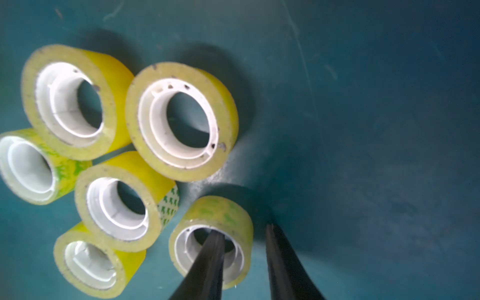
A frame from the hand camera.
The along-axis distance from the fingertips to the end tape roll @ (59, 66) works out to 1.8 cm.
As shown by the wrist cam, the gripper reaches the end tape roll @ (59, 66) in aim by moving up.
Laterally, the end tape roll @ (59, 66) lies away from the gripper tips by 8.1 cm left.
